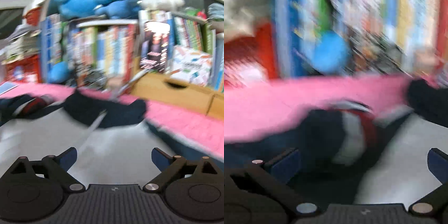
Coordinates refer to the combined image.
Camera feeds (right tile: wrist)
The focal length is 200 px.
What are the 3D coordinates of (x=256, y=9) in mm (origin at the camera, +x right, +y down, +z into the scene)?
(-142, -170, 285)

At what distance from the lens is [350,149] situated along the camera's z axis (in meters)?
0.217

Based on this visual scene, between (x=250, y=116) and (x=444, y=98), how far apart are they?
0.302 m

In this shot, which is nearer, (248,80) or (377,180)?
(377,180)

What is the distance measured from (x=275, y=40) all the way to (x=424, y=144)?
12.19 inches

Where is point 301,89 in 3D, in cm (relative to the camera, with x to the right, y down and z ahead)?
(-6.1, -4.0, 35.0)

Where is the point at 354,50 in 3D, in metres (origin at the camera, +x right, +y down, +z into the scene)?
(0.034, -0.122, 0.379)

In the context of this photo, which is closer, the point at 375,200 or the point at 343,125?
the point at 375,200

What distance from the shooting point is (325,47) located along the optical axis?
1.118 ft

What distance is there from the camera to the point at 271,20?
32.6 centimetres

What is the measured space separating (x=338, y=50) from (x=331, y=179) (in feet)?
0.757

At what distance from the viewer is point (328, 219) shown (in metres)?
0.057

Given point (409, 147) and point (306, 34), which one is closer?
point (409, 147)

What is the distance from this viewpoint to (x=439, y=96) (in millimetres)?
264

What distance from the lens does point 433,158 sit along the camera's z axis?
116 mm

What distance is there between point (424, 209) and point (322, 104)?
0.851 feet

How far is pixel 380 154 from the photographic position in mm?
207

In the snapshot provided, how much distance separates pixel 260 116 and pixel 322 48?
0.526 feet

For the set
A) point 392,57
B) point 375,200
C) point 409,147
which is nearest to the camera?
point 375,200

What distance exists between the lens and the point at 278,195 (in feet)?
0.232

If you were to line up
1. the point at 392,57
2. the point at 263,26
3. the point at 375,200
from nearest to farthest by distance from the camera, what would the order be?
the point at 375,200 → the point at 263,26 → the point at 392,57

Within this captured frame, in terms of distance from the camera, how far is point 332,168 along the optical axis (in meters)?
0.199

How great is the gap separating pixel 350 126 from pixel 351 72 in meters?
0.169
